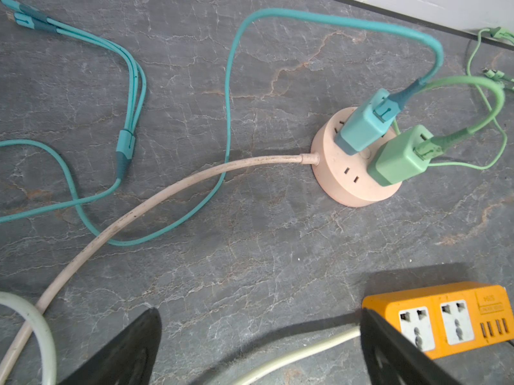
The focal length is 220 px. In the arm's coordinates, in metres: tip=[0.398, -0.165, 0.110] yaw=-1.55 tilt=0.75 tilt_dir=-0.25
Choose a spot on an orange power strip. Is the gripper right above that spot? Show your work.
Orange power strip: pixel (438, 320)
Going straight down, the gripper lands at: (229, 286)
Offset right in the image ≈ 0.195 m
Offset up in the image ≈ -0.030 m
Image right, in the arm's axes = (cos(yaw), sin(yaw)) = (cos(-1.55), sin(-1.55)) = (0.021, -1.000)
Image up, in the arm's axes = (-sin(yaw), cos(yaw)) = (1.000, 0.021)
Move = offset right × image right + offset up × image up = 0.195 × (0.021, -1.000) + (-0.030) × (1.000, 0.021) = (-0.026, -0.196) m
Goal = tip + move = (0.398, -0.165) + (-0.026, -0.196) = (0.372, -0.361) m
Distance to move = √((-0.026)² + (-0.196)²) = 0.198 m
Lined up (within 0.02 m)? 0.198 ≥ 0.02, so no
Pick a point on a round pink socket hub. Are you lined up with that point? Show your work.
Round pink socket hub: pixel (355, 186)
Going straight down, the gripper lands at: (229, 286)
Offset right in the image ≈ 0.120 m
Offset up in the image ≈ 0.088 m
Image right, in the arm's axes = (cos(yaw), sin(yaw)) = (cos(-1.55), sin(-1.55)) = (0.021, -1.000)
Image up, in the arm's axes = (-sin(yaw), cos(yaw)) = (1.000, 0.021)
Move = offset right × image right + offset up × image up = 0.120 × (0.021, -1.000) + 0.088 × (1.000, 0.021) = (0.091, -0.118) m
Goal = tip + move = (0.398, -0.165) + (0.091, -0.118) = (0.489, -0.283) m
Distance to move = √(0.091² + (-0.118)²) = 0.149 m
Lined up (within 0.02 m)? 0.149 ≥ 0.02, so no
